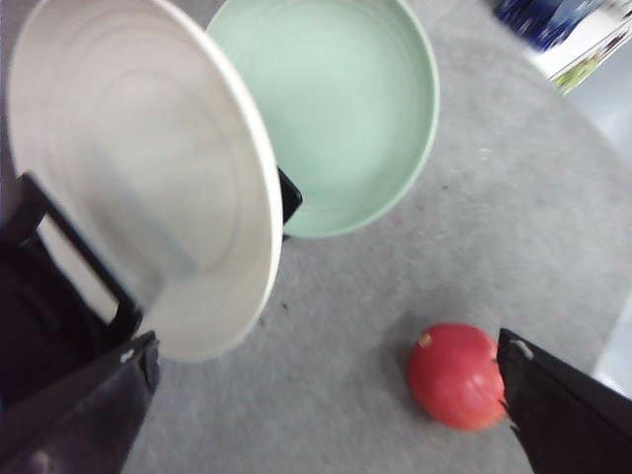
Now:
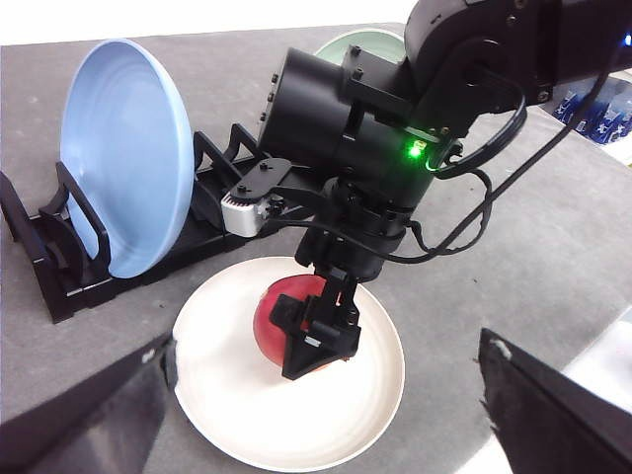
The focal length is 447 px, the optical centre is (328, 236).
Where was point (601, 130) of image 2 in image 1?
[545, 35]
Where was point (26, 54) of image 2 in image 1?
out of view
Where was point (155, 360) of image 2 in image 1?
on the gripper
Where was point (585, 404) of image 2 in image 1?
on the gripper
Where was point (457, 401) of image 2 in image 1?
out of view
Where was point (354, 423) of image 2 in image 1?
out of view
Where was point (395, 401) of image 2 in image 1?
out of view
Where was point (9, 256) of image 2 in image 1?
out of view
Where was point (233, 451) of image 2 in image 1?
out of view
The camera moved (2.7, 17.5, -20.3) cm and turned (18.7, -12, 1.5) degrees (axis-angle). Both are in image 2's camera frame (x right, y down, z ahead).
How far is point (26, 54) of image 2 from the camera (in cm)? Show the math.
In image 1: out of view, so can't triangulate
Depth ≈ 65.0 cm
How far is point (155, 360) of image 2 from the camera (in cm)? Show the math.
In image 1: it moves with the camera, so can't triangulate
Depth ≈ 10.6 cm
